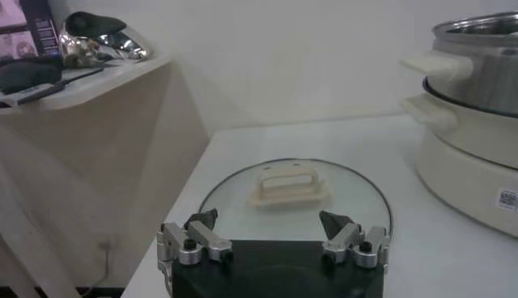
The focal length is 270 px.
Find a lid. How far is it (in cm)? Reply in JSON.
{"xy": [270, 198], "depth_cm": 37.4}
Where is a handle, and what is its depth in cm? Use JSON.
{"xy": [432, 115], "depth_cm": 31.9}
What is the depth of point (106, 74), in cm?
45.5
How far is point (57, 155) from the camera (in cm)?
80.1
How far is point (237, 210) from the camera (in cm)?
40.8
